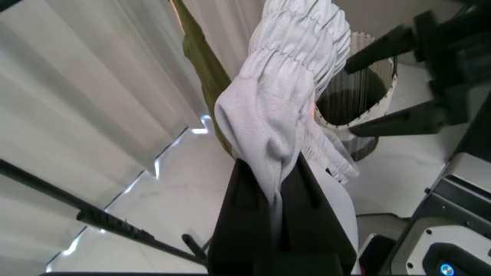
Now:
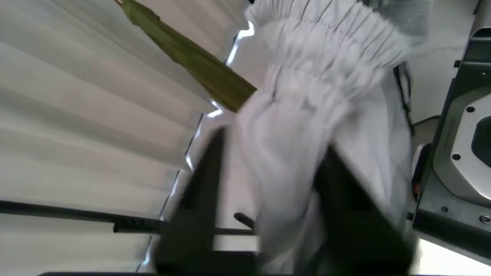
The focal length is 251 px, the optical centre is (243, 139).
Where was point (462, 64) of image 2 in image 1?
[431, 194]
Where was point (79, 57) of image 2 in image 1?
[101, 32]
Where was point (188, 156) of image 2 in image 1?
[158, 161]
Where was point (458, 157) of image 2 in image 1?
[411, 266]
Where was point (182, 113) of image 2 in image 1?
[170, 119]
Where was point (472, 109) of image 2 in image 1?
[430, 232]
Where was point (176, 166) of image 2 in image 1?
[142, 166]
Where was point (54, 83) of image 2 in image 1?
[65, 46]
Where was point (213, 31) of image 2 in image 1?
[228, 59]
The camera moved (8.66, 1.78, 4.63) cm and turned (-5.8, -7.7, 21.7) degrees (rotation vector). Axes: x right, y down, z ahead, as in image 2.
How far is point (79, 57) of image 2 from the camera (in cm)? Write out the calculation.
In image 1: (101, 32)
Lens distortion: small
With the camera's turn undone = (101, 32) rotated by (5.8, 7.7, -21.7) degrees = (106, 63)
Shift in x = 106 - 79 = 27 px
Pixels from centre = 106 - 243 = -137 px
Depth = (focal length · move right - pixels from centre · move ahead) / shift = (251 · 8.66 - (-137) · 4.63) / 27 = (2173.66 - (-634.31)) / 27 = 2807.97 / 27 = 104.0 cm
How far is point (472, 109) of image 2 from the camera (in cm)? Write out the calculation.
In image 1: (430, 232)
Lens distortion: small
With the camera's turn undone = (430, 232) rotated by (5.8, 7.7, -21.7) degrees = (504, 125)
Shift in x = 504 - 472 = 32 px
Pixels from centre = 504 - 243 = 261 px
Depth = (focal length · move right - pixels from centre · move ahead) / shift = (251 · 8.66 - 261 · 4.63) / 32 = (2173.66 - 1208.43) / 32 = 965.23 / 32 = 30.2 cm
